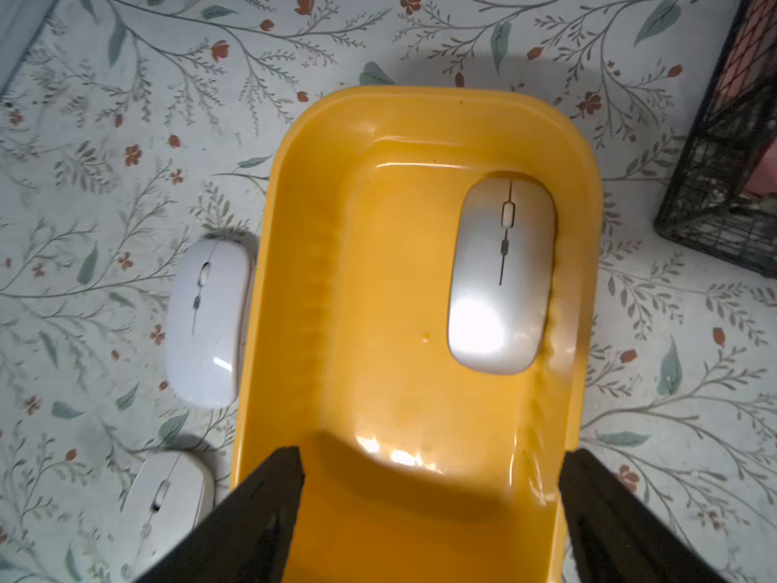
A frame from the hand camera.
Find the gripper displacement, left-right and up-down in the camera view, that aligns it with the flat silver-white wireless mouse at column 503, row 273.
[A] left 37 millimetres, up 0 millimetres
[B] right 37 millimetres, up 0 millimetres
B
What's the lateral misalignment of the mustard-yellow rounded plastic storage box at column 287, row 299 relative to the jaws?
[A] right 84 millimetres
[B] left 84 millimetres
B
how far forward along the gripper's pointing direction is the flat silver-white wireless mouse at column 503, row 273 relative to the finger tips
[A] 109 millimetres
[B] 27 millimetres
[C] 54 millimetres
A
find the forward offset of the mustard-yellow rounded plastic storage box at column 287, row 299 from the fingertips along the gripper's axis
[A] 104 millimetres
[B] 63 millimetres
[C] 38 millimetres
A
